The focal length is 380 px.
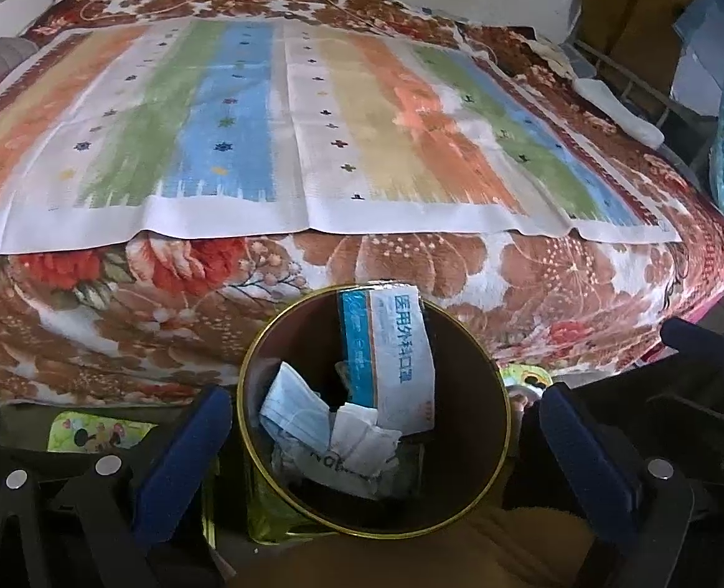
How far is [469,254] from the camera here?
40.3 centimetres

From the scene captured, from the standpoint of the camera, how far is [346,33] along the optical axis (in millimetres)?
866

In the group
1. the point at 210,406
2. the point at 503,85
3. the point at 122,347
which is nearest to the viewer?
the point at 210,406

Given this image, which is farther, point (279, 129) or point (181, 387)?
point (181, 387)

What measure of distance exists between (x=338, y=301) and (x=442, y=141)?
1.007 feet

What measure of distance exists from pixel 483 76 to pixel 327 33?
1.454 ft

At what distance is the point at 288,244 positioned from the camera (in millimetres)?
348

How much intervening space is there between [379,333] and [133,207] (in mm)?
277

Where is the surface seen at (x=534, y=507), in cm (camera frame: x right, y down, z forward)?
(18.7, 23.9, 34.5)

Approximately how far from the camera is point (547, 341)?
548 mm

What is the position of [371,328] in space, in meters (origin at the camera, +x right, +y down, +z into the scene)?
(0.009, 0.035, 0.381)

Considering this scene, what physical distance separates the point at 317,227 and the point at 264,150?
0.464ft

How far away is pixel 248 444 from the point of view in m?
0.266

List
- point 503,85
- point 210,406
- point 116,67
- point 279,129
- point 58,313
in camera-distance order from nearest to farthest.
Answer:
point 210,406
point 58,313
point 279,129
point 116,67
point 503,85

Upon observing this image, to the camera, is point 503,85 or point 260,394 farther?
point 503,85

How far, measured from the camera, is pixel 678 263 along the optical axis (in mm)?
517

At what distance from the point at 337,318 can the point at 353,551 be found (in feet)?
0.776

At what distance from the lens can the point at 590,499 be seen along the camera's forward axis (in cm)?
6.8

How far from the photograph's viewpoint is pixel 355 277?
1.246ft

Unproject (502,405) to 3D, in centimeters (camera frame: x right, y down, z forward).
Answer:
(13.2, 10.7, 33.5)

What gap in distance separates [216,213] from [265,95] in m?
0.288

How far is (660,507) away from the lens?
0.049 meters

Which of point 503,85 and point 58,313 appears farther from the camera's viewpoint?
point 503,85
